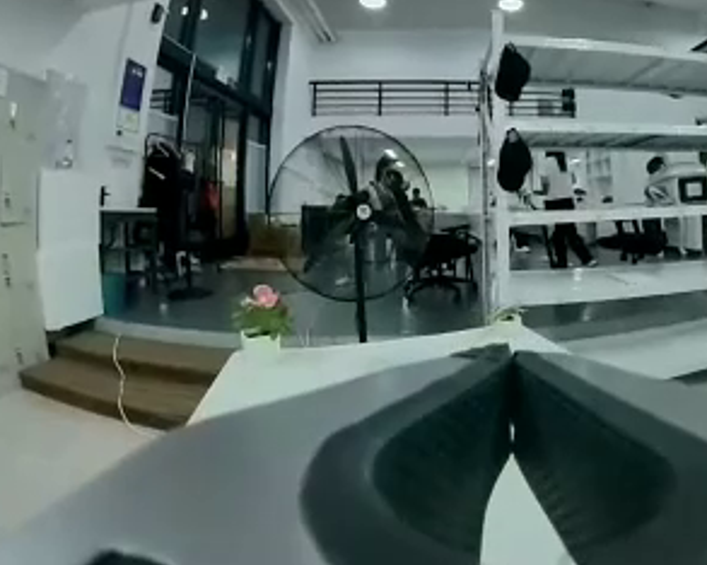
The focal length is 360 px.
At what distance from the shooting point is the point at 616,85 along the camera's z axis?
1636 mm

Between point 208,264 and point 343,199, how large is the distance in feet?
12.417

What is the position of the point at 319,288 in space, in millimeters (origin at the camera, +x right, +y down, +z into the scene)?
(-142, 26, 1660)

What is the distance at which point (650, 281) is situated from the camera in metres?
1.426

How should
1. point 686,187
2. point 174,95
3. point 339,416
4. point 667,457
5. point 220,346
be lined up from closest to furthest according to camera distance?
point 667,457 → point 339,416 → point 686,187 → point 220,346 → point 174,95

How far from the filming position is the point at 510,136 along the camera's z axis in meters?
1.343

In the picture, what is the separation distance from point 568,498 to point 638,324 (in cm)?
269.6

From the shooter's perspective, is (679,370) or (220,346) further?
(220,346)

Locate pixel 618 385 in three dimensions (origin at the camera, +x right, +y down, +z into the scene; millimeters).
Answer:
(59, 29, 73)

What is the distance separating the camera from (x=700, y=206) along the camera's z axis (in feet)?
3.922

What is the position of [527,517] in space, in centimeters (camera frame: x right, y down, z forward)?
(14.9, 24.8, 33.1)

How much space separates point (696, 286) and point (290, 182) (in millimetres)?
1992

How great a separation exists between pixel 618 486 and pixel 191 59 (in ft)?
17.735

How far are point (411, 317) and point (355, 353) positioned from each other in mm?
1915

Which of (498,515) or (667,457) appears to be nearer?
(667,457)

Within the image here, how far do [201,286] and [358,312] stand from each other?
2.677 metres

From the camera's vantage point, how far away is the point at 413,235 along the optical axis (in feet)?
5.776

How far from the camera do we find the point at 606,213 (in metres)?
1.328

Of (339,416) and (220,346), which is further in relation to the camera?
(220,346)

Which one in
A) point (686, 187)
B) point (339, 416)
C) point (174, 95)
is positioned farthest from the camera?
point (174, 95)

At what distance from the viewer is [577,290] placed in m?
1.490

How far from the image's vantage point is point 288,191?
1569 mm

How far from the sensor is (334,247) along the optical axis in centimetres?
167.1
